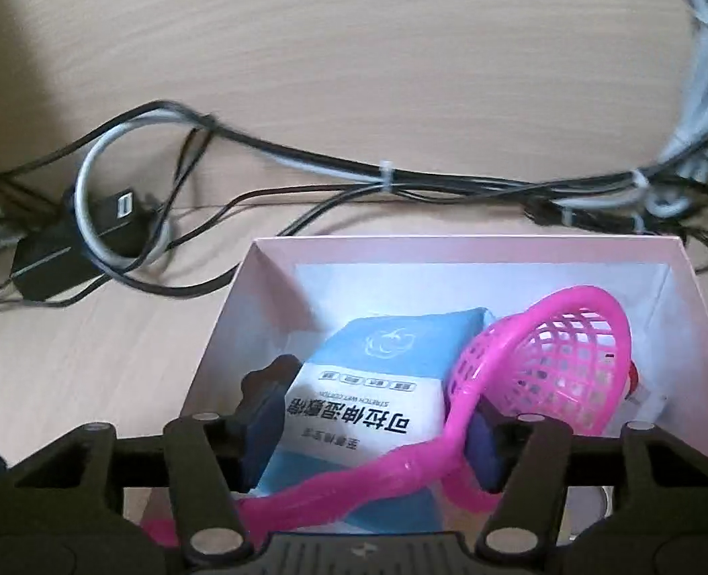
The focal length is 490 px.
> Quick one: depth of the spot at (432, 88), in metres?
around 0.211 metres
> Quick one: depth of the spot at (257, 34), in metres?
around 0.210 metres
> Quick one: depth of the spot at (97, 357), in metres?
around 0.245 metres
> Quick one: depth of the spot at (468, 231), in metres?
around 0.267 metres
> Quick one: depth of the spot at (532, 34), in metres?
around 0.182 metres
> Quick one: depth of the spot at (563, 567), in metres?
around 0.051 metres
